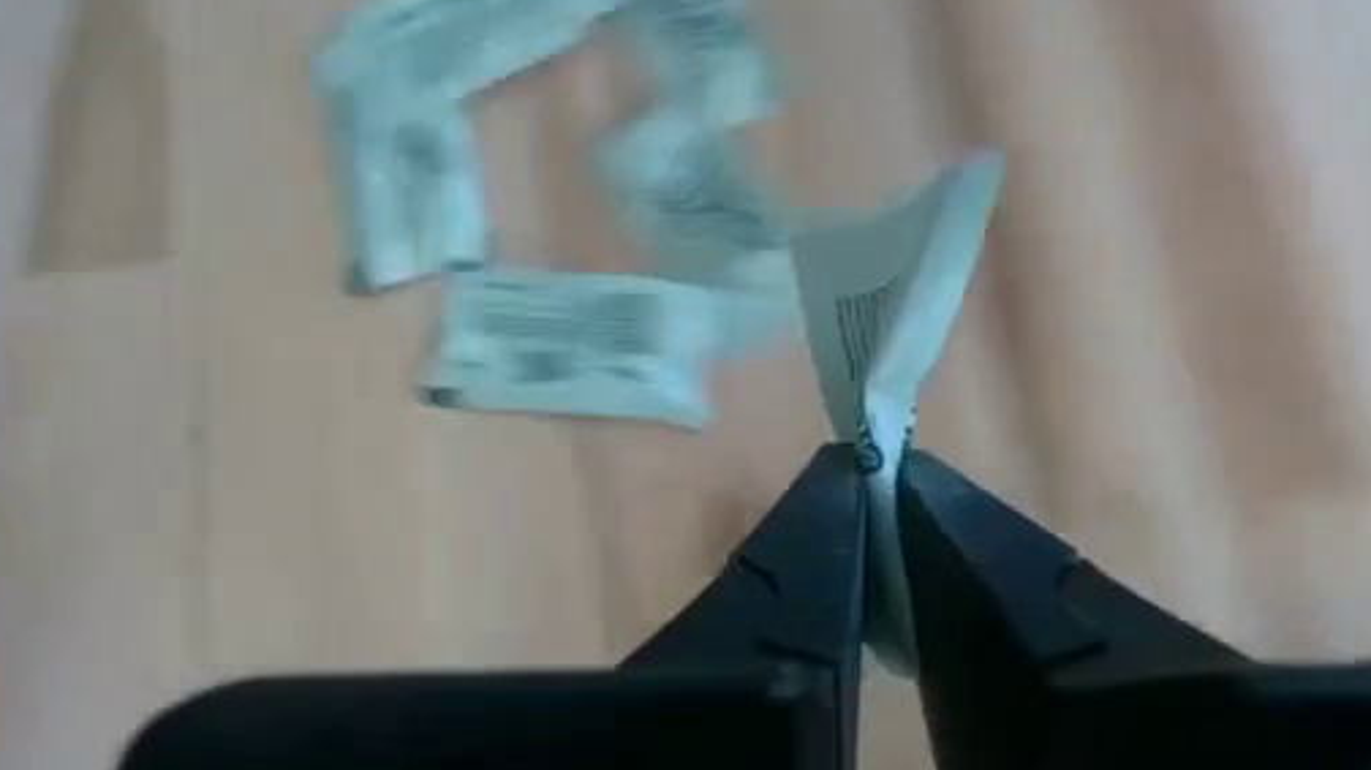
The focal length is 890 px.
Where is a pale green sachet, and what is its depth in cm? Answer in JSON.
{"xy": [561, 341], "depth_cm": 19.3}
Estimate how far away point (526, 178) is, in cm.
20.3
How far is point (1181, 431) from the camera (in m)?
0.203
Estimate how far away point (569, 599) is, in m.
0.184
